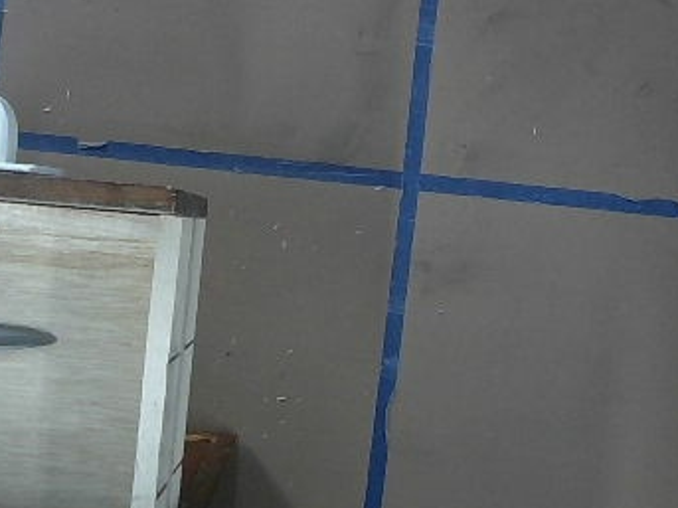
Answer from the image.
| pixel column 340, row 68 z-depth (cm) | 50.8 |
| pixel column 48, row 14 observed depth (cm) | 50.5 |
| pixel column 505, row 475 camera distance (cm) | 53.0 |
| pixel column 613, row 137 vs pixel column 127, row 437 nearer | pixel column 127, row 437 |
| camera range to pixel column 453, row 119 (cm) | 51.0 |
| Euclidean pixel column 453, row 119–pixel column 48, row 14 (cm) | 23.4 |
